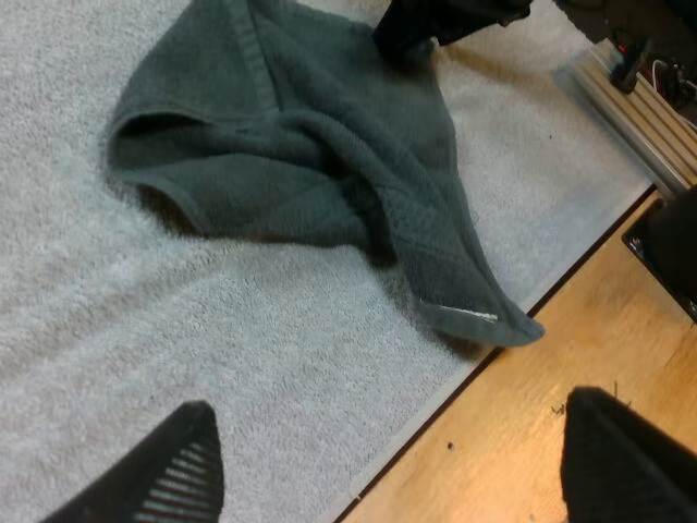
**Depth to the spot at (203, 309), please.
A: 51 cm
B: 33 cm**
B

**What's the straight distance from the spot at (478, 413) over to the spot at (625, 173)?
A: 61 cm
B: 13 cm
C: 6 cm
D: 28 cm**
D

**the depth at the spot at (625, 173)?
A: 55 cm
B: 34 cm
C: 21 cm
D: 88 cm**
A

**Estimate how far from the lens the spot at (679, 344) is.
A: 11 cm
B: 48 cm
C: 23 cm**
B

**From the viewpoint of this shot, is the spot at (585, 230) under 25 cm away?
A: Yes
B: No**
B

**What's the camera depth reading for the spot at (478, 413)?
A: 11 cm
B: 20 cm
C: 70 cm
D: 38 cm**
D

